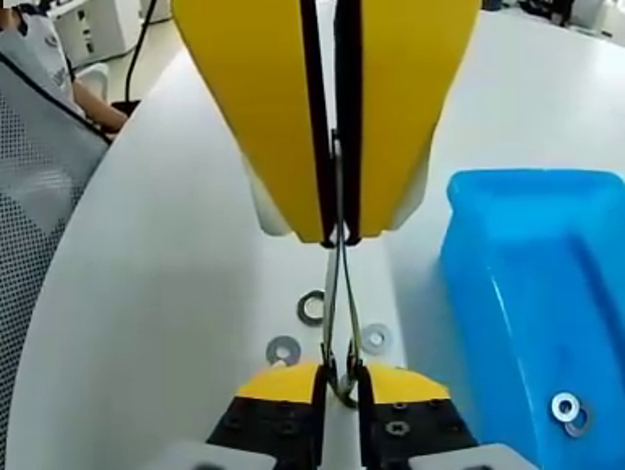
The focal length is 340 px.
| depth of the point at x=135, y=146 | 265 millimeters. |
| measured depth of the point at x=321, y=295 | 169 millimeters. |
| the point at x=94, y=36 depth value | 2424 millimeters. |
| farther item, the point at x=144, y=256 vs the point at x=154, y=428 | The point at x=144, y=256. |
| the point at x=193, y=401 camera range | 137 millimeters. |
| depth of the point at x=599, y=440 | 98 millimeters. |
